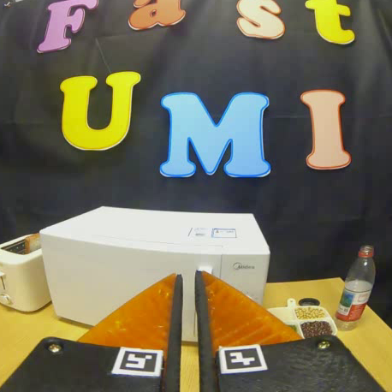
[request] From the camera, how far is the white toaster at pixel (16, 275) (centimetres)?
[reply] 45.0
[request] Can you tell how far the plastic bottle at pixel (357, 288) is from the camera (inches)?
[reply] 17.1
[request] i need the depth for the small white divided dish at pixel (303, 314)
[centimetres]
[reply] 53.6
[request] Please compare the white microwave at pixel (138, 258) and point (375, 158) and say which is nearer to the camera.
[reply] white microwave at pixel (138, 258)
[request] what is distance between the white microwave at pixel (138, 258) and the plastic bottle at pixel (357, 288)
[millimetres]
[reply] 394
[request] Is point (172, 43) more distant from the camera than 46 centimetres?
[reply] Yes
